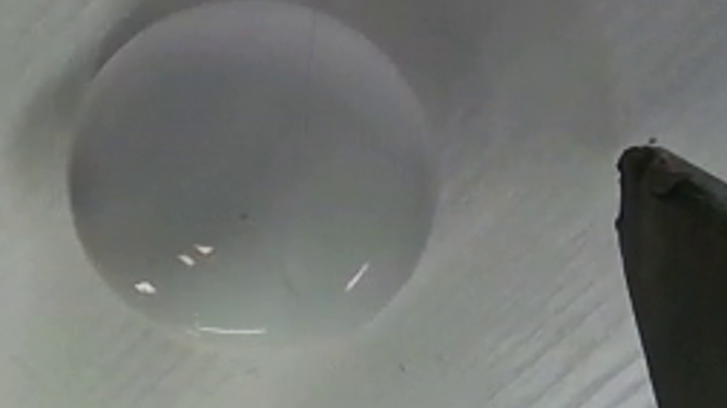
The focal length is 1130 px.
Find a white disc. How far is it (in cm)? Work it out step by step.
Position in the image: (251, 162)
Endpoints: (67, 169), (435, 169)
Span in the image = 435 - 67 = 368 px
Physical span ≈ 4.9 cm
Distance from the camera = focal length * physical span / span in the image = 1130 * 4.9 / 368 = 15.0 cm
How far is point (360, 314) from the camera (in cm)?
14.9
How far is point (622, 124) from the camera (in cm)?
15.5
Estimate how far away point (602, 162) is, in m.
0.157
